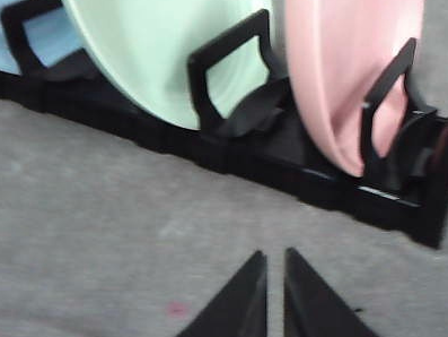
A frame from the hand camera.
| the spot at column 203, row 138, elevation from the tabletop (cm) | 2.1 |
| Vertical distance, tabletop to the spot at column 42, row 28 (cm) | 4.7 |
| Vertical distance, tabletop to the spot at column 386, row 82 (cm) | 7.3 |
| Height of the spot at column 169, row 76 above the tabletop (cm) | 4.6 |
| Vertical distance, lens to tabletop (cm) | 20.9 |
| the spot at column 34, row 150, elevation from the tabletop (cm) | 0.0 |
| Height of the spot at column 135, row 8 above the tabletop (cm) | 8.9 |
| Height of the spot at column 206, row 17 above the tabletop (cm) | 6.6 |
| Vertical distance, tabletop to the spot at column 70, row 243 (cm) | 0.0 |
